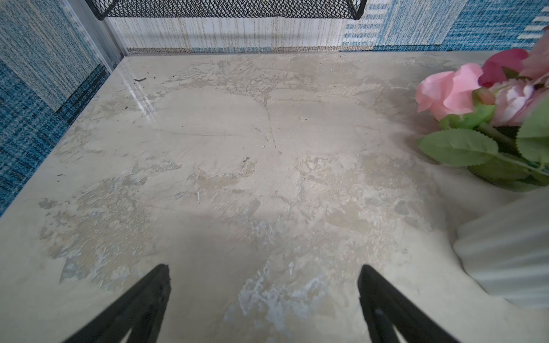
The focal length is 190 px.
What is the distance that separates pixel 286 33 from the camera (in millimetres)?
333

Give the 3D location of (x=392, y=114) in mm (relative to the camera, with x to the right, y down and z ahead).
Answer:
(167, -64, 252)

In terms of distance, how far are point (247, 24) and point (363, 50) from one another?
22.2 centimetres

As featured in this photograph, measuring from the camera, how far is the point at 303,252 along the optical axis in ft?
0.52

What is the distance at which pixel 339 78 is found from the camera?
30.2 centimetres

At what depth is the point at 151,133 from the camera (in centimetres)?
23.9

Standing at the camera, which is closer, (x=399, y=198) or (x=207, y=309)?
(x=207, y=309)

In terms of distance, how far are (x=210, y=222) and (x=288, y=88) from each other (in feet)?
0.69

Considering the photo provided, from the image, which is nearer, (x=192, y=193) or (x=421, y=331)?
(x=421, y=331)

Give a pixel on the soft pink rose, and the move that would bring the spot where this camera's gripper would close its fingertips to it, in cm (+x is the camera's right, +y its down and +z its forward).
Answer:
(448, 92), offset (17.1, -11.5, 8.4)

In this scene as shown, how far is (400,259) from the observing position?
0.15m

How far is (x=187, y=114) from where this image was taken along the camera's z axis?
0.26 meters

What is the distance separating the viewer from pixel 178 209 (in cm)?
18.1

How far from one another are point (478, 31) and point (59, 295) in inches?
26.72

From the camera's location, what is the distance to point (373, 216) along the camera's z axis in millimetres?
176

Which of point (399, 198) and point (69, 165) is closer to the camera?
point (399, 198)

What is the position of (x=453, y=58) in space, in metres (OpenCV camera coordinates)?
(0.326, -0.176, 0.332)
